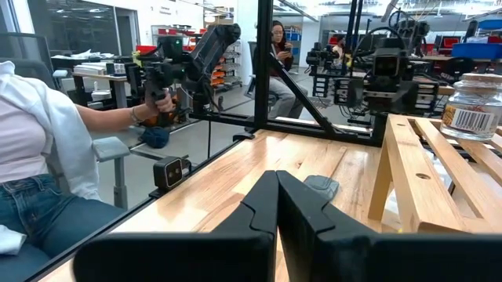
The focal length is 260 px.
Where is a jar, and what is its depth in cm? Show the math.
Pixel: (473, 109)
Opposite edges: (467, 138), (479, 74)
Span in the image = sqrt((479 - 467)^2 + (138 - 74)^2) = 65 px
True span ≈ 6.1 cm
Distance = focal length * true span / span in the image = 260 * 6.1 / 65 = 24.4 cm
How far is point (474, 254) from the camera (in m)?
0.034
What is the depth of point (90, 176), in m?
0.908
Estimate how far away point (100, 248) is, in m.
0.034
